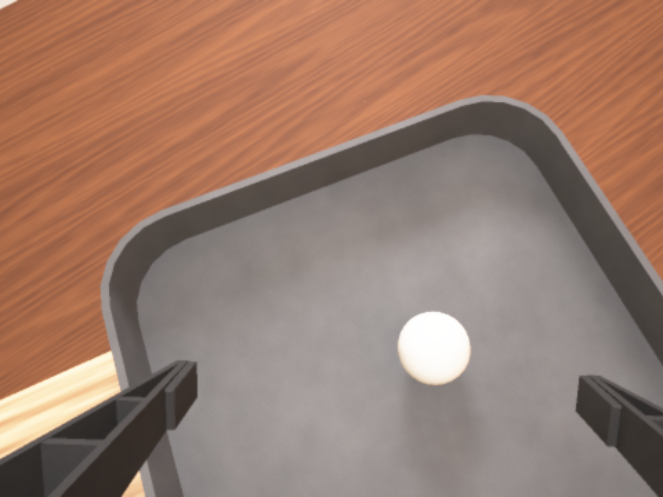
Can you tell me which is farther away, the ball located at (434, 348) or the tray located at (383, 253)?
the tray
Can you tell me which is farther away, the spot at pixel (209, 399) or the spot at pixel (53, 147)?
the spot at pixel (53, 147)
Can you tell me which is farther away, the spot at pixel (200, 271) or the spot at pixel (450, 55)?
the spot at pixel (450, 55)
